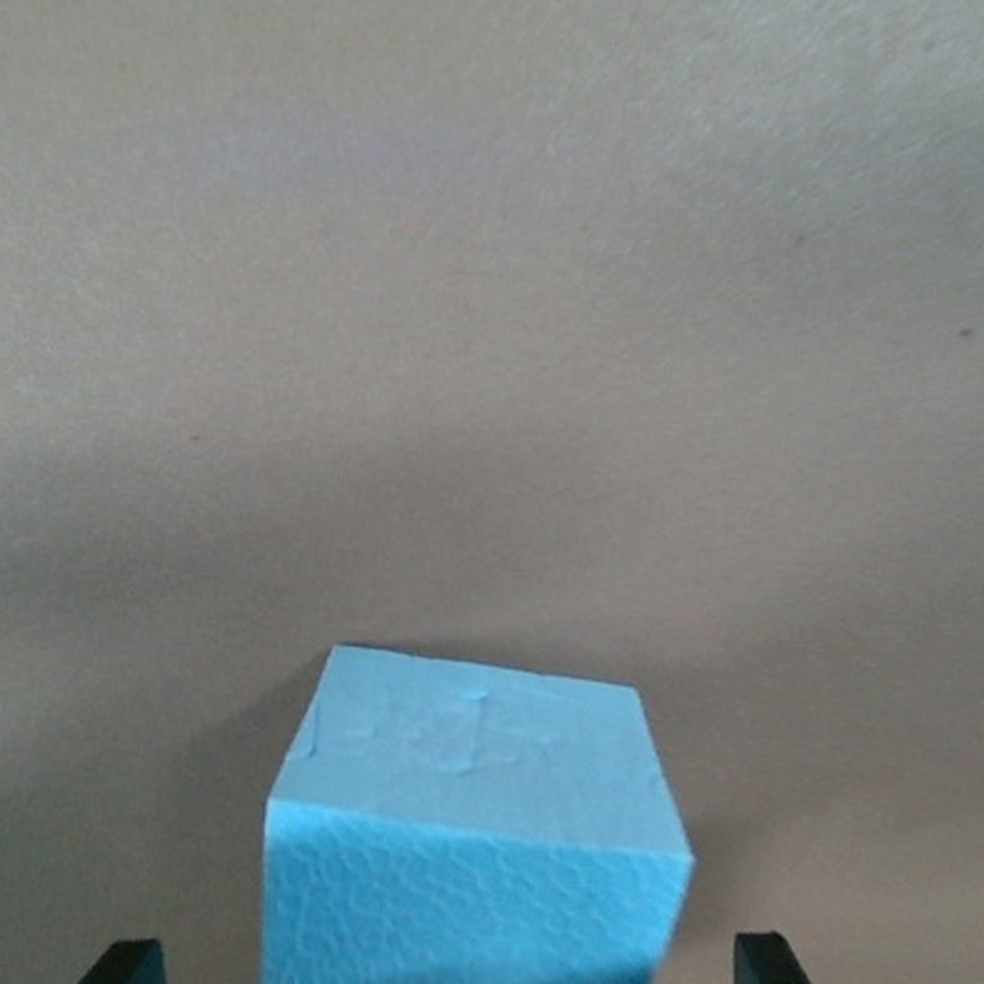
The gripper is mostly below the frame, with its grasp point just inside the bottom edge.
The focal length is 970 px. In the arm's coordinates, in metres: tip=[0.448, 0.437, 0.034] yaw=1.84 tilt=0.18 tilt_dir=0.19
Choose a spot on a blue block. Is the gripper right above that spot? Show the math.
Blue block: at (478, 860)
Where the gripper would land: (452, 955)
Offset right in the picture ≈ 0.006 m
Offset up in the picture ≈ 0.034 m
Picture right, in the arm's axes = (cos(yaw), sin(yaw)) = (cos(1.84), sin(1.84)) = (-0.266, 0.964)
Picture up, in the arm's axes = (-sin(yaw), cos(yaw)) = (-0.964, -0.266)
Move = offset right × picture right + offset up × picture up = 0.006 × (-0.266, 0.964) + 0.034 × (-0.964, -0.266) = (-0.034, -0.003) m
Goal = tip + move = (0.448, 0.437) + (-0.034, -0.003) = (0.414, 0.434) m
Distance to move = √((-0.034)² + (-0.003)²) = 0.034 m
Lined up (within 0.02 m)? 0.034 ≥ 0.02, so no
